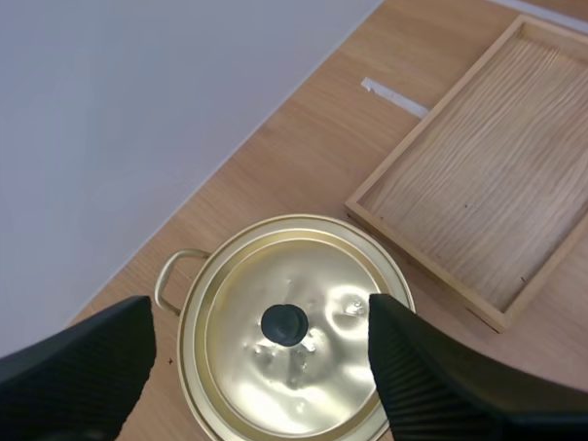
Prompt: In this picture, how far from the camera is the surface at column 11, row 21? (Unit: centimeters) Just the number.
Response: 22

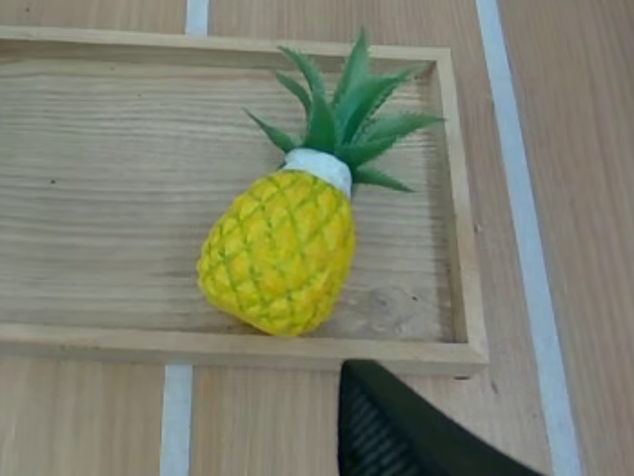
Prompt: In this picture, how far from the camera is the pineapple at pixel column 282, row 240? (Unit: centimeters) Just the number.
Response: 27

